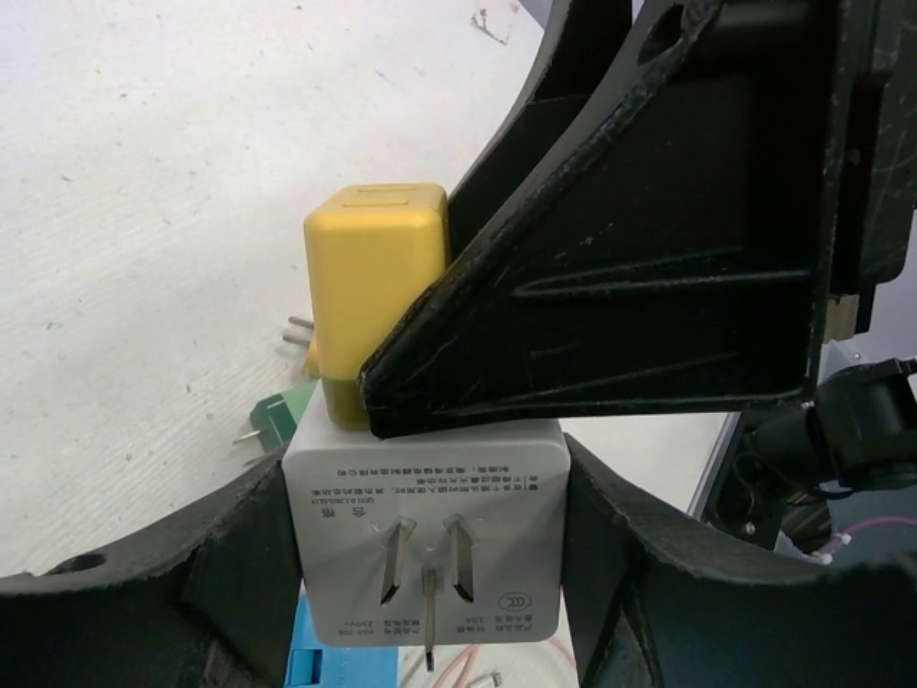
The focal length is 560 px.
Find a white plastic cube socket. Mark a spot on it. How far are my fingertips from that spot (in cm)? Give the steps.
Where the fingertips would meet: pixel (436, 441), depth ≈ 14.8 cm
White plastic cube socket: pixel (497, 476), depth ≈ 11.2 cm
Ahead = object depth - fingertip depth = 11.2 - 14.8 = -3.6 cm
Right of the fingertips ≈ 1.4 cm
Down from the fingertips ≈ 0.1 cm
Total distance = √(ahead² + right² + down²) = √((-3.6)² + 1.4² + 0.1²) = 3.9 cm
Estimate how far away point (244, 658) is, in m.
0.10
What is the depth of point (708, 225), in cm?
9.3
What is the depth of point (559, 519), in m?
0.12
